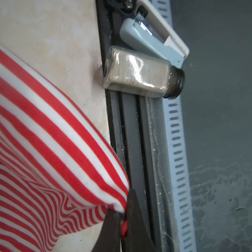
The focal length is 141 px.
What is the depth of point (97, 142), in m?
0.081
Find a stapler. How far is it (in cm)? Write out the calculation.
Pixel: (153, 41)
Edge pixels: (131, 17), (187, 55)
Span in pixels = sqrt((187 - 131)**2 + (55 - 17)**2) = 68 px
True span ~ 9.9 cm
Distance = focal length * true span / span in pixels = 141 * 9.9 / 68 = 20.5 cm
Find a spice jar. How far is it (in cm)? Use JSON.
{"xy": [140, 74], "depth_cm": 17.7}
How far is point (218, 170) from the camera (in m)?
0.278
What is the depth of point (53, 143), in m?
0.073
